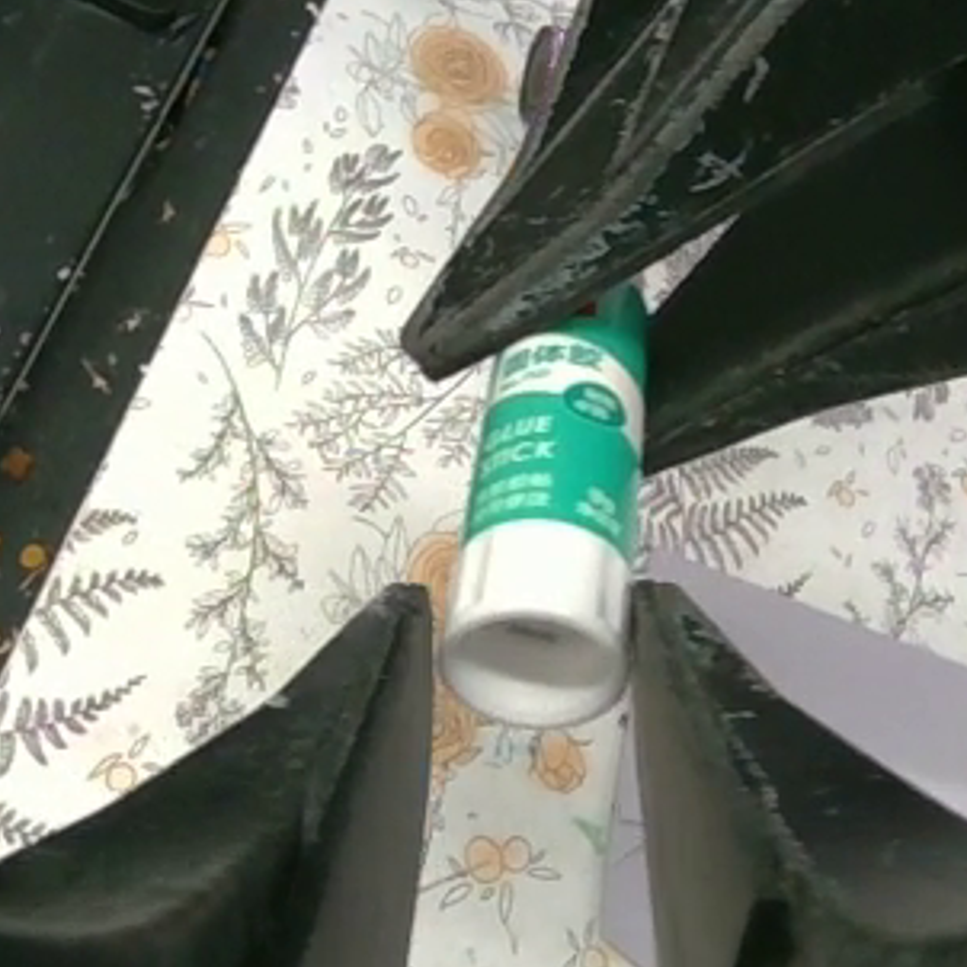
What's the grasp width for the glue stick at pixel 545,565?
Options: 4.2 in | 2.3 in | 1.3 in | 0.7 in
0.7 in

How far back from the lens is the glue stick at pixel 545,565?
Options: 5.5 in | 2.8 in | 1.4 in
5.5 in

